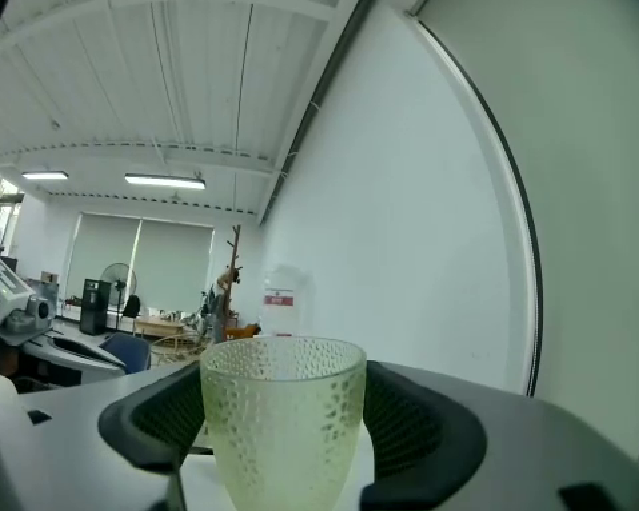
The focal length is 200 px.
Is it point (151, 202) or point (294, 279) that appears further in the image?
point (151, 202)

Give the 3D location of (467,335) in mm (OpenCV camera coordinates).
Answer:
(306, 158, 356)

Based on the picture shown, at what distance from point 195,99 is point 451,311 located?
244.1cm

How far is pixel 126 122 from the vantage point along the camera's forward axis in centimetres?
142.3

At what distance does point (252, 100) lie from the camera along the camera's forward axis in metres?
1.592

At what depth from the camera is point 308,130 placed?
1851 mm

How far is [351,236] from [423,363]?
0.563 metres

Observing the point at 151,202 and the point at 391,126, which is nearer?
the point at 391,126

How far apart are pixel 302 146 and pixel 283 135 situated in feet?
0.992

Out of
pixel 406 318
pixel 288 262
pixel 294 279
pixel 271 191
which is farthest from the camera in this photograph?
pixel 271 191

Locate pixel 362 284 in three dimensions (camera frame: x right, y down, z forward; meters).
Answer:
(0.159, 0.107, 0.741)

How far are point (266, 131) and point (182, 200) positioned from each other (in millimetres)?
2650

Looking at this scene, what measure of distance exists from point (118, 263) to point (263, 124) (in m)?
3.558

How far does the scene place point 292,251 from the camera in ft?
5.737

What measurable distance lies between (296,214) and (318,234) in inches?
25.70

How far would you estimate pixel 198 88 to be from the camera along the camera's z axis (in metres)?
1.347

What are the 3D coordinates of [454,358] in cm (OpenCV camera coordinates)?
(29.2, 21.2, 36.9)

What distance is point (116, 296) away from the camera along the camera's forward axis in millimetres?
2569

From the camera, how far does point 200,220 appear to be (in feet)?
12.250

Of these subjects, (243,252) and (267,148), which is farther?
(243,252)

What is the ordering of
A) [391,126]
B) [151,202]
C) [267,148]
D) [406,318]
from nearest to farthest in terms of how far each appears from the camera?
[406,318], [391,126], [267,148], [151,202]

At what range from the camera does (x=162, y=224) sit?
11.147 feet

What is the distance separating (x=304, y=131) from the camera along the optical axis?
1.971 meters
